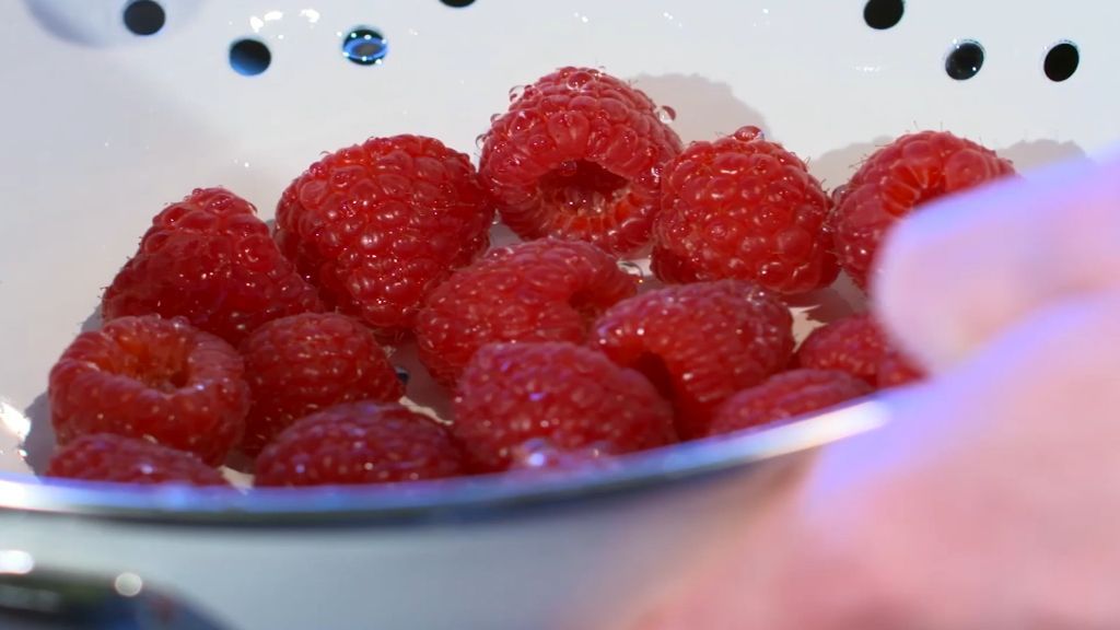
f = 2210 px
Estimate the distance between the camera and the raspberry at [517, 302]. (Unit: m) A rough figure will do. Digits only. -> 0.22
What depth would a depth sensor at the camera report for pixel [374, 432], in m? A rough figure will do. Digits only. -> 0.20
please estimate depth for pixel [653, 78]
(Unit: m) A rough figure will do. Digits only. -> 0.26
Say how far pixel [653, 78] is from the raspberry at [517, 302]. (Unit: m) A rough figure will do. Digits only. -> 0.05
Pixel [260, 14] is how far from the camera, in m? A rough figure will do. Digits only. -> 0.26
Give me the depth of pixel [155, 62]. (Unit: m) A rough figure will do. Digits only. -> 0.25
